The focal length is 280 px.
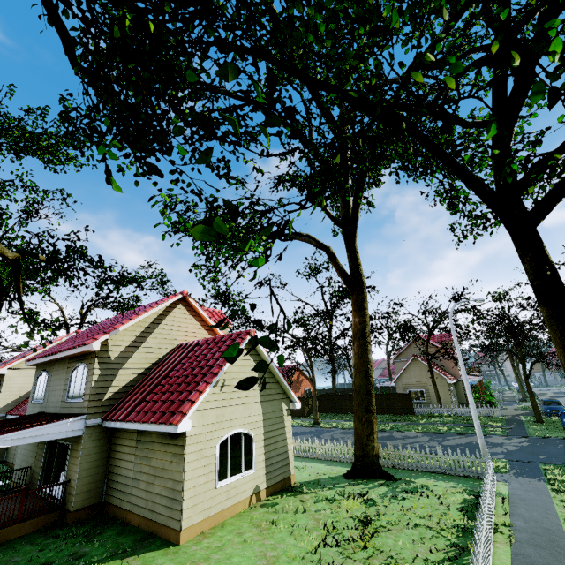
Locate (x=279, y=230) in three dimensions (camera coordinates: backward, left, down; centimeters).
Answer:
(-203, 2, -37)

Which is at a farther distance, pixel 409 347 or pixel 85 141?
pixel 409 347

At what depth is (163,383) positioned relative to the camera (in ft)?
38.7

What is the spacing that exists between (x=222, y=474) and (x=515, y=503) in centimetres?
1038

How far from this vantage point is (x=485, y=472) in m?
9.98

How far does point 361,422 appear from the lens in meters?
13.7

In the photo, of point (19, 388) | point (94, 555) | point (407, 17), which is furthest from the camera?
point (19, 388)

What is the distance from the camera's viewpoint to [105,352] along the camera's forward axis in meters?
12.5

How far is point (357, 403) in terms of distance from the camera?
46.3ft

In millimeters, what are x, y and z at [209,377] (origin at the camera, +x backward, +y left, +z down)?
(-10398, 2681, 3493)

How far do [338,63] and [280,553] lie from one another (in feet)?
35.1

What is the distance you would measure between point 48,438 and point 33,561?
11.6ft

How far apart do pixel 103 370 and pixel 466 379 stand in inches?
722

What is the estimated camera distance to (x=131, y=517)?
9.95 m

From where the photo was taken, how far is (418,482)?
40.2 feet

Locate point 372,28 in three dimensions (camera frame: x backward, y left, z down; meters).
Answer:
(-3.07, -0.98, -2.76)

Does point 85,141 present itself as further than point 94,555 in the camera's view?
Yes

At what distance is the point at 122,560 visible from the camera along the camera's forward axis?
780 cm

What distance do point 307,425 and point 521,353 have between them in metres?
21.1

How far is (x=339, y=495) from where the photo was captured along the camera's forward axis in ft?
36.8

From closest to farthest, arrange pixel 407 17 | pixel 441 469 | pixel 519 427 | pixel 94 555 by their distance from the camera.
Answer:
1. pixel 407 17
2. pixel 94 555
3. pixel 441 469
4. pixel 519 427

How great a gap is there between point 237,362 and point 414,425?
21823 mm

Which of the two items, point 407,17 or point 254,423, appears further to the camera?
point 254,423
